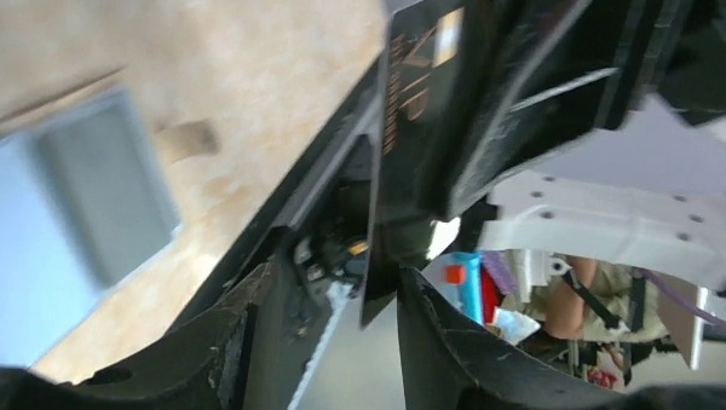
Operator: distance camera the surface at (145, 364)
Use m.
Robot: ~0.077 metres
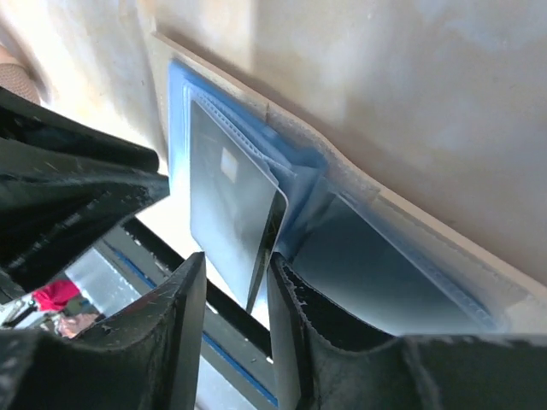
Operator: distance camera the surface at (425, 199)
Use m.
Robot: ~0.103 metres
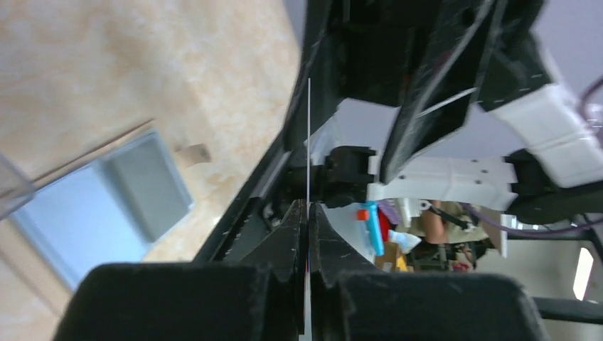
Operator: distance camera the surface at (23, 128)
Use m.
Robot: ~0.212 metres
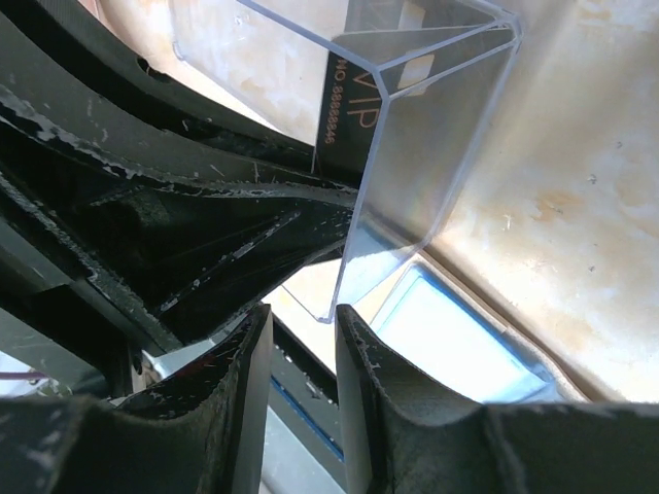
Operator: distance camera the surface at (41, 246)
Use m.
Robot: ~0.081 metres
